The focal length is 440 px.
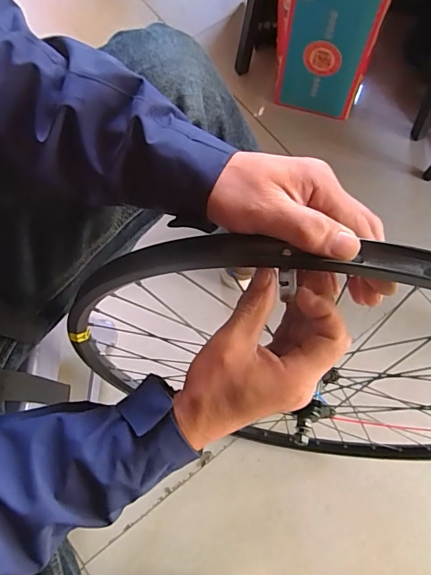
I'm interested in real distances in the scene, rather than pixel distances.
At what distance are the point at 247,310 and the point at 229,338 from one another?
24mm

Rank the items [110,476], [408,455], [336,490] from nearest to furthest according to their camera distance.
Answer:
[110,476]
[408,455]
[336,490]

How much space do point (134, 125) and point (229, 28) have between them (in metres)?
0.90

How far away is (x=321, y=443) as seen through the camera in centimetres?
73.1

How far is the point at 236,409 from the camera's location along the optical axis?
1.022 ft

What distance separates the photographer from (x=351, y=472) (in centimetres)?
72.5

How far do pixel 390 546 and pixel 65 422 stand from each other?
0.61 m

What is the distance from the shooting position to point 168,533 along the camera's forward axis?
2.364 ft

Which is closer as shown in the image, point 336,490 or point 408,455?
point 408,455

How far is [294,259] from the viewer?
29.2 cm

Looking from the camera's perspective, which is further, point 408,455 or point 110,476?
point 408,455

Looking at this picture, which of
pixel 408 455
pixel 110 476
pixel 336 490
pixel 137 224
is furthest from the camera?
pixel 336 490

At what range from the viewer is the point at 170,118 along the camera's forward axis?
12.97 inches

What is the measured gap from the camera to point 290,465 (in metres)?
0.74

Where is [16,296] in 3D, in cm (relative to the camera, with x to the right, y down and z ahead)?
(-19.5, 1.2, 44.8)

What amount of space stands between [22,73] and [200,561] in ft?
2.34

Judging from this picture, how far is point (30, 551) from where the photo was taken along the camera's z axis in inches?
12.94

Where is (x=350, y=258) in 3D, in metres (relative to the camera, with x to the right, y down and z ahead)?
(0.088, -0.017, 0.280)

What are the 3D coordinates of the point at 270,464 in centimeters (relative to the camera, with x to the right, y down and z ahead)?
(9.8, 30.9, 74.7)

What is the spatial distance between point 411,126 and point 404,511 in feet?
2.52

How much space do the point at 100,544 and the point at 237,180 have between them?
67.3 centimetres

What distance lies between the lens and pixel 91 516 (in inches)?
13.23
